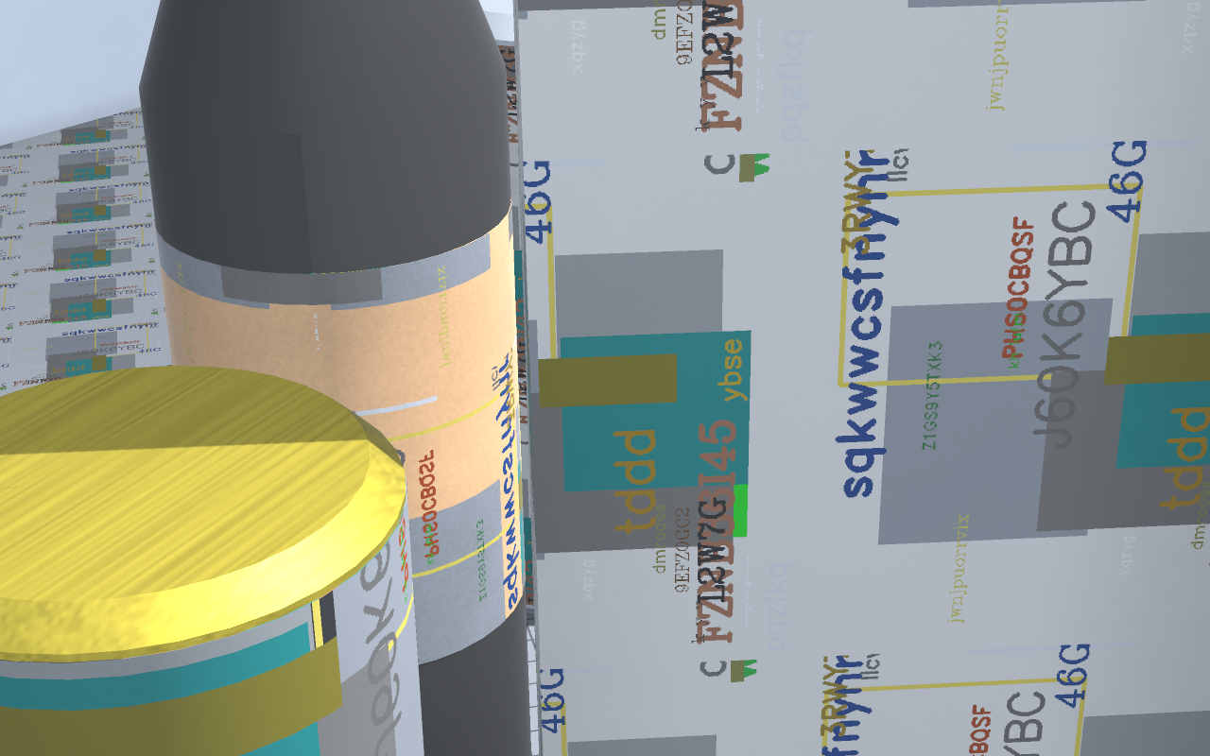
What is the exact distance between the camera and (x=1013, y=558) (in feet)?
0.880

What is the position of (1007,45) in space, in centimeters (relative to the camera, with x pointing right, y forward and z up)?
(4.9, 23.6, 4.1)

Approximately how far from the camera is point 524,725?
368 mm

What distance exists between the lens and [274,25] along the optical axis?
291 millimetres

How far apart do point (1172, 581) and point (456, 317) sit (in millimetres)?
119

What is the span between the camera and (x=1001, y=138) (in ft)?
0.791

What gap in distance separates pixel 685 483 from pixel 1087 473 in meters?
0.055

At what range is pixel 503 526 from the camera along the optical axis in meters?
0.342

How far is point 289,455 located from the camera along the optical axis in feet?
0.763

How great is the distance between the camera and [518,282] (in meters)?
0.386

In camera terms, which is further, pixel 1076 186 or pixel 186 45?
pixel 186 45

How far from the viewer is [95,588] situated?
0.676 ft

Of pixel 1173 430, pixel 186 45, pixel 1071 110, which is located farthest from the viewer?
pixel 186 45

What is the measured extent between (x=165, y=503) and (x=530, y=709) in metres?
0.182

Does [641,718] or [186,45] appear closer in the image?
[641,718]

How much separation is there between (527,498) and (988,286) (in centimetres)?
17.5

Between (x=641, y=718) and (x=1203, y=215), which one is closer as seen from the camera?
(x=1203, y=215)

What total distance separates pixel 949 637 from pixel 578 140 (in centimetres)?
9.1

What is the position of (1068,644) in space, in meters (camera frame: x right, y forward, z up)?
(0.066, 0.275, -0.038)

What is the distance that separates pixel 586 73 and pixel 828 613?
8.5 centimetres

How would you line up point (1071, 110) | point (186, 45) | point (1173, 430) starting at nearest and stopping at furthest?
1. point (1071, 110)
2. point (1173, 430)
3. point (186, 45)

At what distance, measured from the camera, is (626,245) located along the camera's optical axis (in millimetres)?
244

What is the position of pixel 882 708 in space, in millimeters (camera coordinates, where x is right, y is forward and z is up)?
(40, 278, -47)
